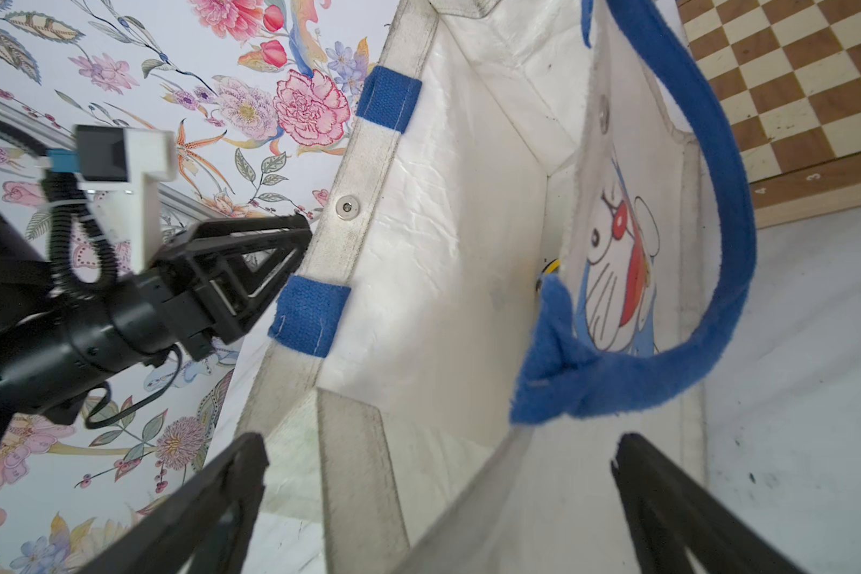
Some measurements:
Would the chequered board located at (x=828, y=83) sit on the left once the photo is rotated through 180 degrees?
a. yes
b. no
a

If the wrist turned the camera away from the chequered board located at (x=828, y=83), would it be turning left or right?
a. left
b. right
a

